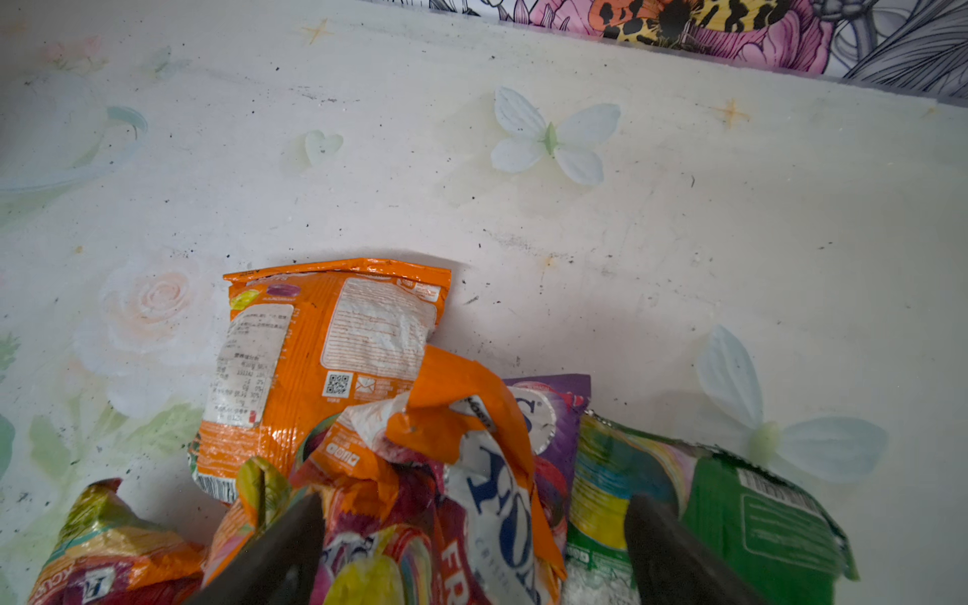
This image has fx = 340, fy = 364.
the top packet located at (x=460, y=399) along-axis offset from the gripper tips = 17 millimetres.
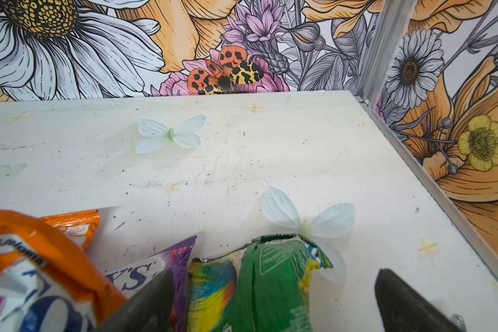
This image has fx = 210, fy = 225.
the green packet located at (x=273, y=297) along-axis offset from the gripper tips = 7 millimetres.
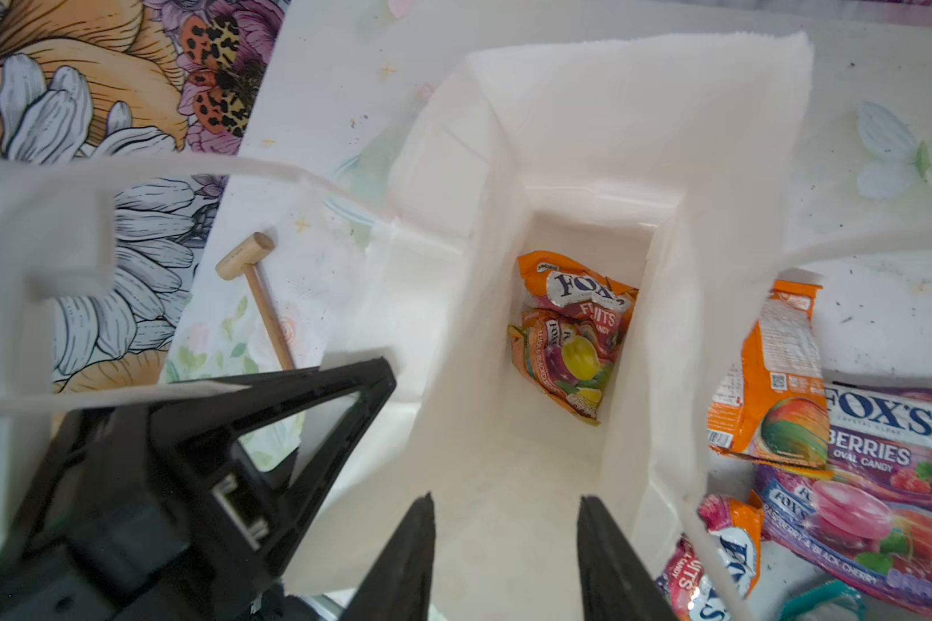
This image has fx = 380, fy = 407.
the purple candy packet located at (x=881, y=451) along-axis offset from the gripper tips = 146 millimetres.
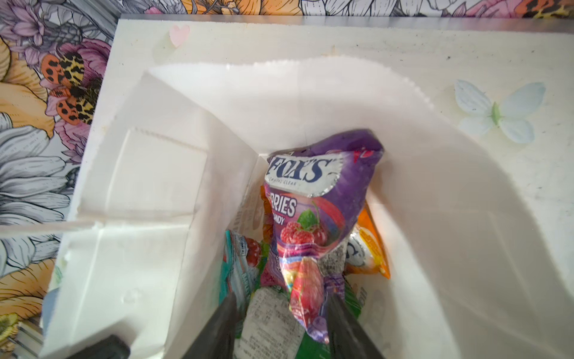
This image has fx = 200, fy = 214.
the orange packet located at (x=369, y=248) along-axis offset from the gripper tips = 58 millimetres.
